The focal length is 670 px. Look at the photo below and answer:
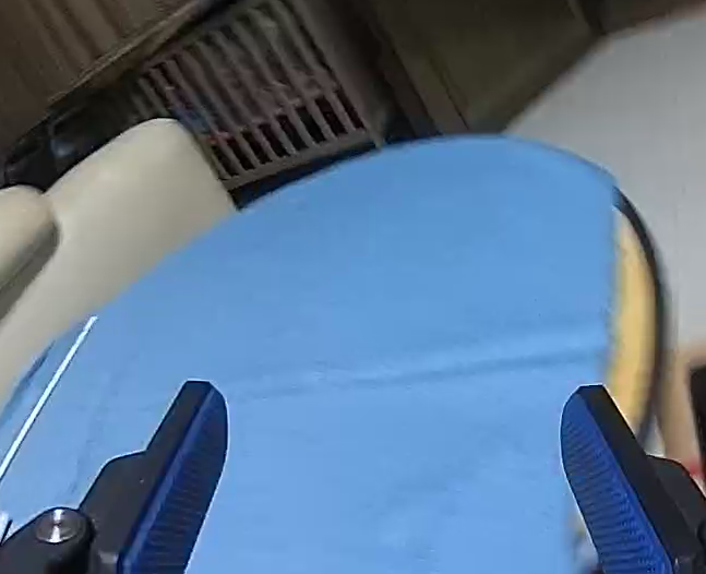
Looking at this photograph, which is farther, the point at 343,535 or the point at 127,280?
the point at 127,280

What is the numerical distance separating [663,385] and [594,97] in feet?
6.26

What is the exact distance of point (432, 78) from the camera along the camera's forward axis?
6.674ft

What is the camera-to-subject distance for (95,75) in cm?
247.5

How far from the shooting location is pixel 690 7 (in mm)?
2194

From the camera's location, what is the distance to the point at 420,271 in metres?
0.63

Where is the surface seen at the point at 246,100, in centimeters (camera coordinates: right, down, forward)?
(-40.3, -68.6, 241.3)

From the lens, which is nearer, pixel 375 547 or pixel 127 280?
pixel 375 547

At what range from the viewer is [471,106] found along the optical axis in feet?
7.01

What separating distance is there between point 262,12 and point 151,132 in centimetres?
112.0

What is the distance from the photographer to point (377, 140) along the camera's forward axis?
233.8cm

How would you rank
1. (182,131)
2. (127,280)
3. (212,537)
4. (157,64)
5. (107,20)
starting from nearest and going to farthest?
(212,537) → (127,280) → (182,131) → (157,64) → (107,20)

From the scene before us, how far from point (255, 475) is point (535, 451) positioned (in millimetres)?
229

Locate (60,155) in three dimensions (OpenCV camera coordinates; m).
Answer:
(-1.655, -0.703, 3.478)

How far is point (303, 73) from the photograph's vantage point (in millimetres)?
2254

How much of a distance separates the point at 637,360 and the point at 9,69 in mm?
4167

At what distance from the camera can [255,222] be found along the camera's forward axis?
95.5 cm

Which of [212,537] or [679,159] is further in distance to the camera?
[679,159]

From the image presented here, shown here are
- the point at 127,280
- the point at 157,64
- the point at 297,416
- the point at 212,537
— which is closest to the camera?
the point at 212,537

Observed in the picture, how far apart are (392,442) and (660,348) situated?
7.68 inches

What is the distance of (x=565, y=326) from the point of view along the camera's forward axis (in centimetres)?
46.2

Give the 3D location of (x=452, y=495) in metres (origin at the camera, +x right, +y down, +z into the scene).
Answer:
(0.060, 0.131, 0.401)

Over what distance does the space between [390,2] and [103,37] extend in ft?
6.57
